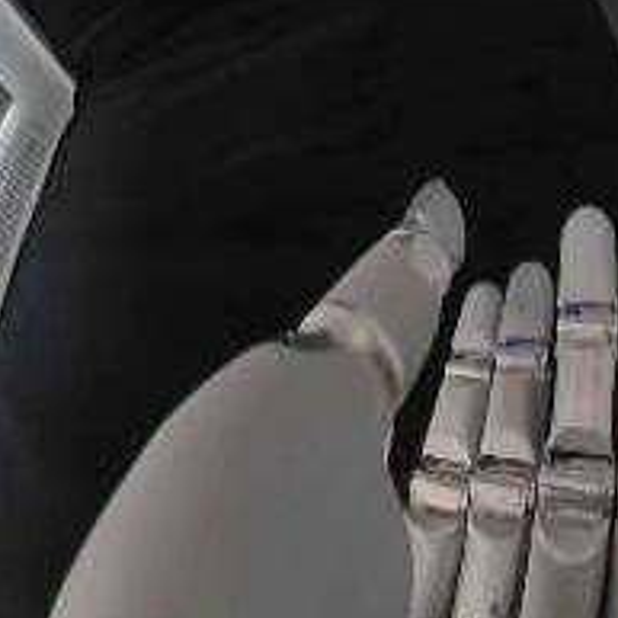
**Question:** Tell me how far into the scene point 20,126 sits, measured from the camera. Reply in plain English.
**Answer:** The estimated depth of point 20,126 from the camera is 1.54 metres.

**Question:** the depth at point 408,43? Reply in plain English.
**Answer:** In this image, the depth of point 408,43 is roughly 0.97 metres.

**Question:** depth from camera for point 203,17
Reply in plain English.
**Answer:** The range from the camera to point 203,17 is 1.48 metres.

